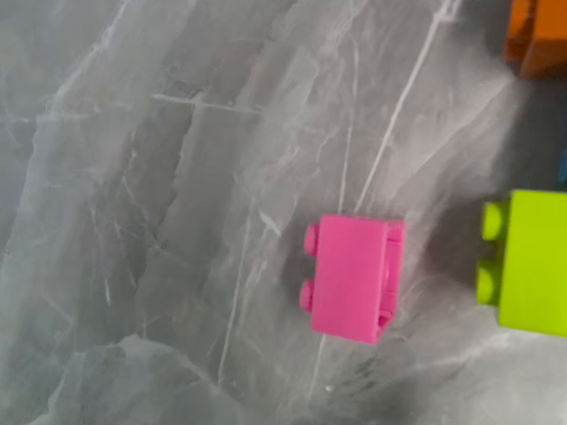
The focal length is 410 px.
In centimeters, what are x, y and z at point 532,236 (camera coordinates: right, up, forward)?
(5.9, -0.5, 8.8)

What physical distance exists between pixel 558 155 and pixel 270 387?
126mm

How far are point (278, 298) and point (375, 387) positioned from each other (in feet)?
0.154

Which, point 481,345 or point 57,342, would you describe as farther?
point 57,342

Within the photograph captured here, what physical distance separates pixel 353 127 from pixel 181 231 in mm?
81

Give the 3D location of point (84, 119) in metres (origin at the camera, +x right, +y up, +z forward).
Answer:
(-0.086, 0.038, 0.197)

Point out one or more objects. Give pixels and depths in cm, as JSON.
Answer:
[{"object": "lime brick", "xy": [544, 264], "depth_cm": 8.7}, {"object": "loose pink brick", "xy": [354, 276], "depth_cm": 10.9}]

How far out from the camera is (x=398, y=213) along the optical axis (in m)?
0.133

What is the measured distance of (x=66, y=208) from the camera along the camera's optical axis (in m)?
0.203

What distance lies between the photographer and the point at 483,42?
12.1 cm

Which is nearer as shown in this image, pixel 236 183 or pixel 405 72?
pixel 405 72

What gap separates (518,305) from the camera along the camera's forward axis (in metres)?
0.090

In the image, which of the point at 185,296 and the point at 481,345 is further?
the point at 185,296

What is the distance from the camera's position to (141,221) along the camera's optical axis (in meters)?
0.183

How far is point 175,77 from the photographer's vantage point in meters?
0.174

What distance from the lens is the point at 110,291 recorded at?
0.192 metres

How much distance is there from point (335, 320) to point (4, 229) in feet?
0.614

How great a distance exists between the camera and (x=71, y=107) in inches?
7.88
